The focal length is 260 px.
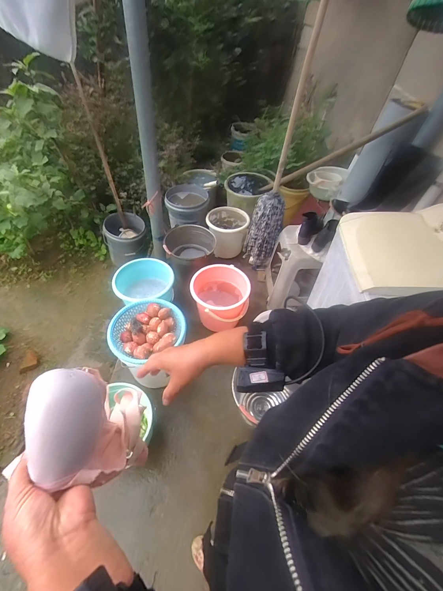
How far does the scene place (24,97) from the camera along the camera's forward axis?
1.748 meters

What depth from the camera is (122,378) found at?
4.572 ft

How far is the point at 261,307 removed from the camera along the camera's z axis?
72.06 inches

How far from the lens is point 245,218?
215.6 cm

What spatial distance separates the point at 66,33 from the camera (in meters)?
0.444

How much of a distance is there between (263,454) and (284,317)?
209 millimetres

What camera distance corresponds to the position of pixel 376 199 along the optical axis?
140.7 cm

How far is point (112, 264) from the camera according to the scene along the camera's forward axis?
2.351m

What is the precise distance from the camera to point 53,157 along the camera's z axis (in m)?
2.031

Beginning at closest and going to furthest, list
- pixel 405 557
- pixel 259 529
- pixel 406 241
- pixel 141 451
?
pixel 405 557 < pixel 259 529 < pixel 141 451 < pixel 406 241

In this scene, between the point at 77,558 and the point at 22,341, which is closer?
the point at 77,558

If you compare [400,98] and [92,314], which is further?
[92,314]

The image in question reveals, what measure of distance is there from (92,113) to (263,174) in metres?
1.524

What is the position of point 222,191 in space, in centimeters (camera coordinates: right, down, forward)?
(0.8, -85.4, 217.2)

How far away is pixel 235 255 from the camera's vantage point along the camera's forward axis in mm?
2067

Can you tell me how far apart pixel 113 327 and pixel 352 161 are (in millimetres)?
2182

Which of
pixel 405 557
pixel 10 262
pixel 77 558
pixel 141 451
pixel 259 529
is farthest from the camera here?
pixel 10 262

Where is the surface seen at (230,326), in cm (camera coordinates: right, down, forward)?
(5.4, 18.3, 154.0)

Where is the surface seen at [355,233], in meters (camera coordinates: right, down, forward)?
(0.507, -0.234, 1.000)

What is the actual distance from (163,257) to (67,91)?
165.4cm

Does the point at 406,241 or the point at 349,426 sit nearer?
the point at 349,426

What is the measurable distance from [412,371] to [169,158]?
2.418 metres

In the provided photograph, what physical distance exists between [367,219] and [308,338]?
0.881m
